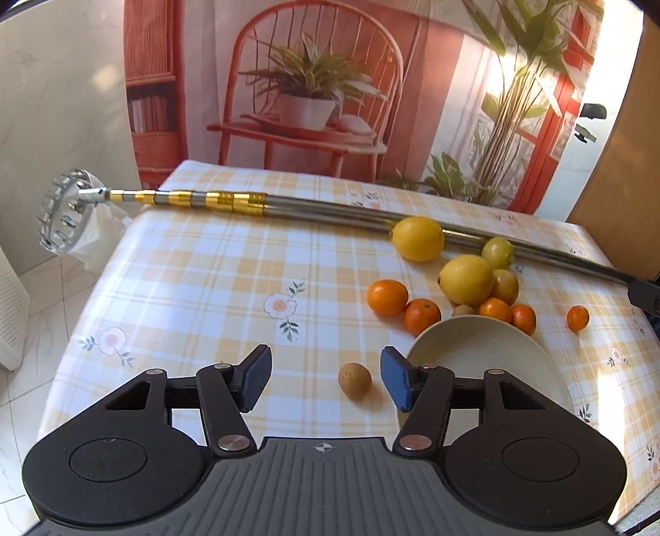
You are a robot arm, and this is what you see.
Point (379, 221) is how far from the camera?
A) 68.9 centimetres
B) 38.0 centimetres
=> B) 38.0 centimetres
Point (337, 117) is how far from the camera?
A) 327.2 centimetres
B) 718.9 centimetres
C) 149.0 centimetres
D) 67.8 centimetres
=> D) 67.8 centimetres
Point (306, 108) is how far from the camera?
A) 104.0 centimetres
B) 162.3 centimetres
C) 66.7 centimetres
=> C) 66.7 centimetres
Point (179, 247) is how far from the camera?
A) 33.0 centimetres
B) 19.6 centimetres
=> A) 33.0 centimetres
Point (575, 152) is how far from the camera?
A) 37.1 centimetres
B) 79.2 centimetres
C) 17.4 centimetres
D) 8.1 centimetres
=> B) 79.2 centimetres
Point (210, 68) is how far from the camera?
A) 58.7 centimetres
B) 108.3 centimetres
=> A) 58.7 centimetres
